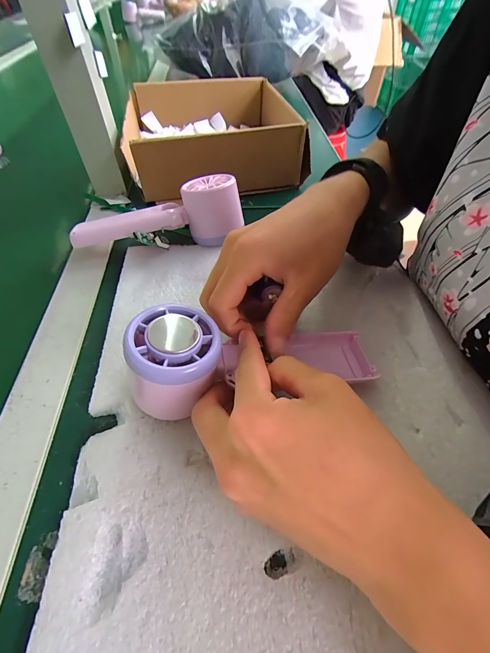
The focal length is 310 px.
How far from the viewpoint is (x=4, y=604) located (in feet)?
0.51

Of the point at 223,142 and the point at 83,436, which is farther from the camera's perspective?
the point at 223,142

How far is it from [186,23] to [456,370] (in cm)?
80.3

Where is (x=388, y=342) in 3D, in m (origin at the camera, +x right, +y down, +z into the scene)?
(0.112, 0.012, 0.241)

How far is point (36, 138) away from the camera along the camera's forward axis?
783mm

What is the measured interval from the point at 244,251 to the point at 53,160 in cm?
95.8

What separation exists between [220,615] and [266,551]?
3.4 centimetres

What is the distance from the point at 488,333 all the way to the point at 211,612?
0.22 meters

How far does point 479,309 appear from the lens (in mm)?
198

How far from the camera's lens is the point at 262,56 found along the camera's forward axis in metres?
0.59

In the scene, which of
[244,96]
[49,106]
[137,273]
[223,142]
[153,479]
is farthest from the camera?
[49,106]

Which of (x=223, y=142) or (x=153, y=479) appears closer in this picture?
(x=153, y=479)

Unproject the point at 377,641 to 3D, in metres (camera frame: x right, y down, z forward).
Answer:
(0.060, 0.143, 0.140)

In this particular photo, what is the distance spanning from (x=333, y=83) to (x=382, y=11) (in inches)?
9.15

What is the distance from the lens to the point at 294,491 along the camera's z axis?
0.12 meters

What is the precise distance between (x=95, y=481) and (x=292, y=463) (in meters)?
0.13

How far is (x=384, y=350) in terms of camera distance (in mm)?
238

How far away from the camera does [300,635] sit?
141 mm

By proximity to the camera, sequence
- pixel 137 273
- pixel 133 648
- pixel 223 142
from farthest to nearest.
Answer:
pixel 223 142, pixel 137 273, pixel 133 648

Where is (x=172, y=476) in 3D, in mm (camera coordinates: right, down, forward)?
(-43, 90, 184)

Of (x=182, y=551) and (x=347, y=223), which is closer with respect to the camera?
(x=182, y=551)

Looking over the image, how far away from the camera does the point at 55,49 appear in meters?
0.28

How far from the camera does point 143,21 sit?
1379mm
